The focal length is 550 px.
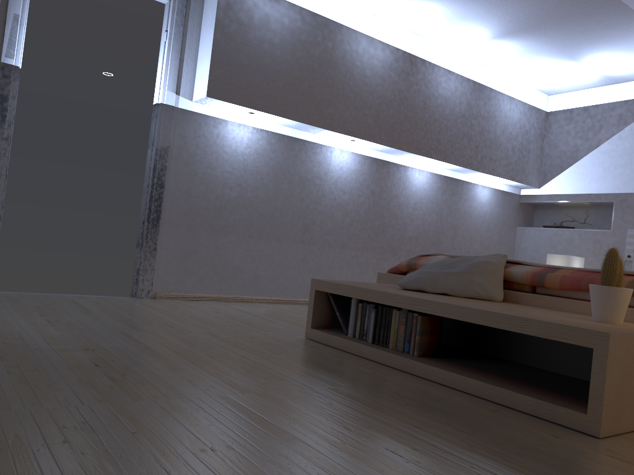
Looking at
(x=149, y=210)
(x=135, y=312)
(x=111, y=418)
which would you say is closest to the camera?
(x=111, y=418)

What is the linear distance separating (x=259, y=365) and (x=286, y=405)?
0.49 metres

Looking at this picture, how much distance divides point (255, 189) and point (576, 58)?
3.08m

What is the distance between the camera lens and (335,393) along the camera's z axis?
175 cm

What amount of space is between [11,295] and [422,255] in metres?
2.39

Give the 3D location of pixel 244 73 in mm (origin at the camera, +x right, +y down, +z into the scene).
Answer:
(-495, -1128, 3769)

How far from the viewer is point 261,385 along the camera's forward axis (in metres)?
1.75

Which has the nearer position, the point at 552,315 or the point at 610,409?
the point at 610,409

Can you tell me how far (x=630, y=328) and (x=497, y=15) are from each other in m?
3.08

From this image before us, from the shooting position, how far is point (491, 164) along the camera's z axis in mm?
5387

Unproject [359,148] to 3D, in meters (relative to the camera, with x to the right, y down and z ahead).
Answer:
(0.36, -0.76, 4.68)

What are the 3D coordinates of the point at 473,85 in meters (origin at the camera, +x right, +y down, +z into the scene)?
(1.48, -1.43, 5.18)

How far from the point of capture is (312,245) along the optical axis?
14.6 ft

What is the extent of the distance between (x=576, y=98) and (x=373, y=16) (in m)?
2.56

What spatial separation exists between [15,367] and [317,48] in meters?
3.18

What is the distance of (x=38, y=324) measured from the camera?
236 cm

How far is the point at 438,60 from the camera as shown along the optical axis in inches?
192

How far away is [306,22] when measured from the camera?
4.04 metres

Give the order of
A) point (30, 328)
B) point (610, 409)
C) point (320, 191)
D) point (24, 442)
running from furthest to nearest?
point (320, 191), point (30, 328), point (610, 409), point (24, 442)

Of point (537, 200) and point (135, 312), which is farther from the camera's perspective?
point (537, 200)

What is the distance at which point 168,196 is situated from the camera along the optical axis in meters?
3.72

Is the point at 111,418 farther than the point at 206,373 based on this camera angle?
No

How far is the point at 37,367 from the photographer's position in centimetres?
168
